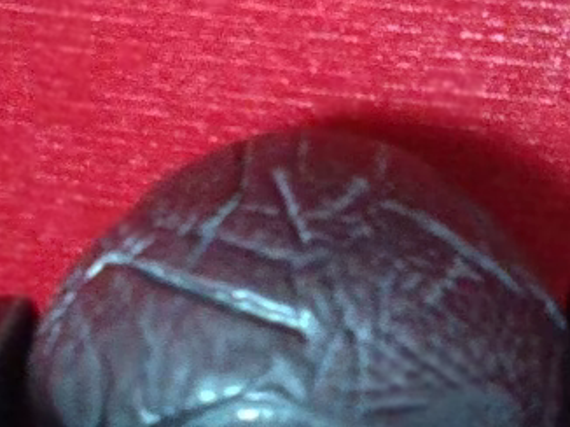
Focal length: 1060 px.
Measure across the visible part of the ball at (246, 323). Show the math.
Real span: about 4.7 cm
Opposite edges: (41, 323), (565, 323)
Span in the image = 565 - 41 = 524 px
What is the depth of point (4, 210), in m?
0.138
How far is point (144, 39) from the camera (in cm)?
12.6
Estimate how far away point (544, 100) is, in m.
0.126
